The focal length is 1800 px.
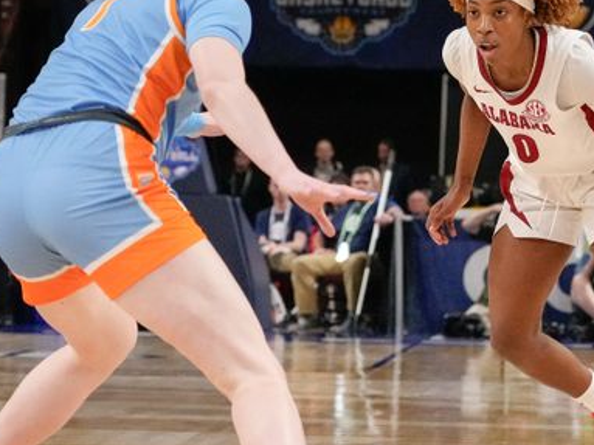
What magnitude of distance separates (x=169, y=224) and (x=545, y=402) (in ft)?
18.6

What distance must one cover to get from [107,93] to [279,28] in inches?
683

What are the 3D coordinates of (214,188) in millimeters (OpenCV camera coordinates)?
(-677, -281, 14943)

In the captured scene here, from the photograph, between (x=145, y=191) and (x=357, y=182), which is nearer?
(x=145, y=191)

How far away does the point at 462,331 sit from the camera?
16.1 m

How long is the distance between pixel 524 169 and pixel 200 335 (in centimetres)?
213

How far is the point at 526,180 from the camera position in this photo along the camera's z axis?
20.6 feet

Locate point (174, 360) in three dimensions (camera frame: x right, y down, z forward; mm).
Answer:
(-855, 966, 12656)

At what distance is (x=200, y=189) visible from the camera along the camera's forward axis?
48.3 feet

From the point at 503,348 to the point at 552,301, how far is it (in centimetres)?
1007

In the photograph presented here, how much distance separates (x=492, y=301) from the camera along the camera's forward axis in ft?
20.7

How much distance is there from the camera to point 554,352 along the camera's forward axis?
6308 millimetres

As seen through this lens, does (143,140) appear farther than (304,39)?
No

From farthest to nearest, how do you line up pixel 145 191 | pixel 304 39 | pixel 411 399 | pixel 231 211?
pixel 304 39, pixel 231 211, pixel 411 399, pixel 145 191

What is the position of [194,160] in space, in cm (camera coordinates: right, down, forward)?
(-83, -50, 1472)

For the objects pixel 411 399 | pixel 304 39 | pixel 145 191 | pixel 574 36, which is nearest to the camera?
pixel 145 191

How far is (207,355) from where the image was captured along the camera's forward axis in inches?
177

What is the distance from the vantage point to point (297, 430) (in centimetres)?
453

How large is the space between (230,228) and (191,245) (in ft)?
33.3

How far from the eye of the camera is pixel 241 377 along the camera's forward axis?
14.8 feet

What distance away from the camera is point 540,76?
5883 mm

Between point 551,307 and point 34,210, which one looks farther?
point 551,307

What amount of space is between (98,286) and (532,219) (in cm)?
204
